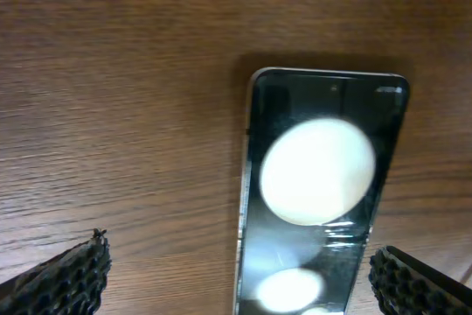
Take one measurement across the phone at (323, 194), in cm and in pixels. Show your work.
Real size: about 7.5 cm
Opposite edges: (242, 189), (379, 198)
Size in pixels = sqrt((379 - 242)^2 + (198 - 189)^2) = 137 px
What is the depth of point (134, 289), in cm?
15.9
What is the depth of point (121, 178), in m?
0.134
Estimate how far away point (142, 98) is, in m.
0.122
